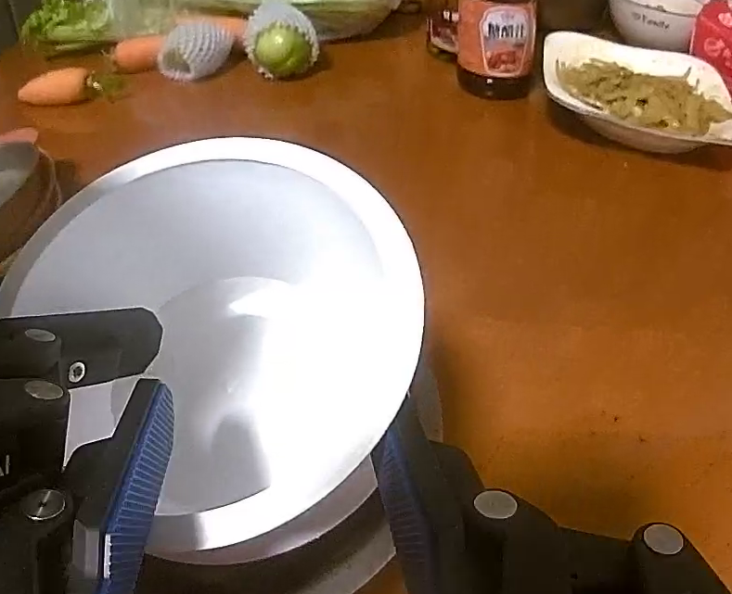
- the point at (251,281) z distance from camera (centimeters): 17.0
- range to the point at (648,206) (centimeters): 31.7
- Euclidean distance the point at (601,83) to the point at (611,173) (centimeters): 10.2
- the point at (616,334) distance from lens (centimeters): 25.0
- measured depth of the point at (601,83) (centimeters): 39.6
